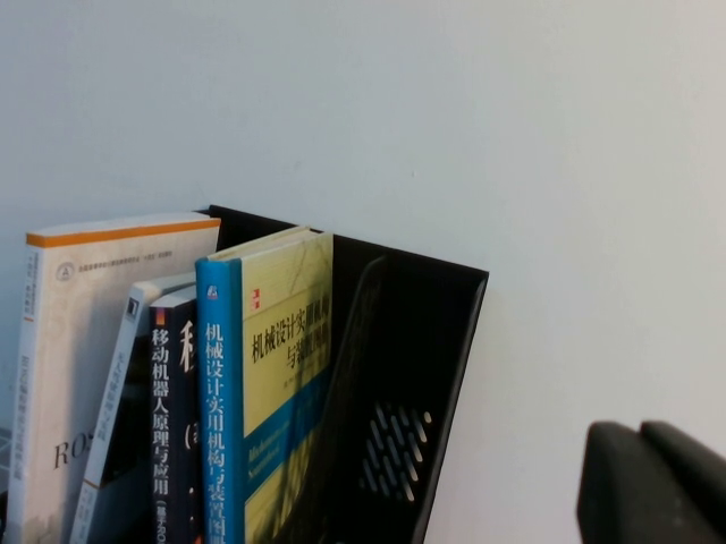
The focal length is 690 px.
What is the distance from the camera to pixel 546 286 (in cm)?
57.9

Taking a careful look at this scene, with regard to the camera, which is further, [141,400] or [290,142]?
[290,142]

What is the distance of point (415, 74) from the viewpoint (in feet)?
1.881

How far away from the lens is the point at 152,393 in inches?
15.87

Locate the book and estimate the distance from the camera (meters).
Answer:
(271, 375), 0.475 meters

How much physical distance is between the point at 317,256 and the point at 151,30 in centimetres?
26.6

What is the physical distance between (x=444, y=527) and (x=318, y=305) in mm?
247

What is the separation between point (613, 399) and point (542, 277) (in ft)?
0.391

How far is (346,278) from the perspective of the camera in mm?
598

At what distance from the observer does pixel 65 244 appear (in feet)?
1.337

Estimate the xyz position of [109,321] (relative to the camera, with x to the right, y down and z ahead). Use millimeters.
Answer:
(-168, 23, 463)

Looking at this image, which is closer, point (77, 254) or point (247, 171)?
point (77, 254)

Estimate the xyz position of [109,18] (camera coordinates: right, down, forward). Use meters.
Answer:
(-0.227, -0.243, 0.628)

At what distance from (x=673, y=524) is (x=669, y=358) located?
1.742 feet

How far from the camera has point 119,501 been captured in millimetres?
473

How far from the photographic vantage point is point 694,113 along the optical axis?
0.531 m

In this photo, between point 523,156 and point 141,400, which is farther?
point 523,156

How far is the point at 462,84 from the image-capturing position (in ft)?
1.856
